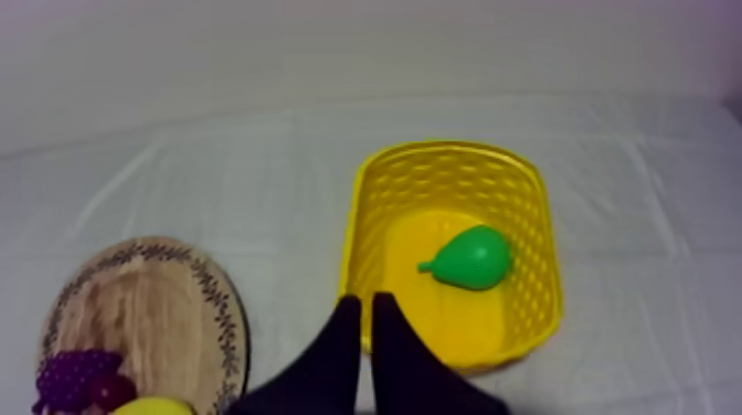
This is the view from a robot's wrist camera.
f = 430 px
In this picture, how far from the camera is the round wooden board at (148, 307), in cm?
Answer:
43.9 cm.
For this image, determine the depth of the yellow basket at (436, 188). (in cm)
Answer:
46.9 cm.
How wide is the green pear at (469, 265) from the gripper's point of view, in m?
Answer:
0.074 m.
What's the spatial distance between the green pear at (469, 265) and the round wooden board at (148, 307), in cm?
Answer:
36.5 cm.
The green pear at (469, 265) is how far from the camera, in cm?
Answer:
41.3 cm.
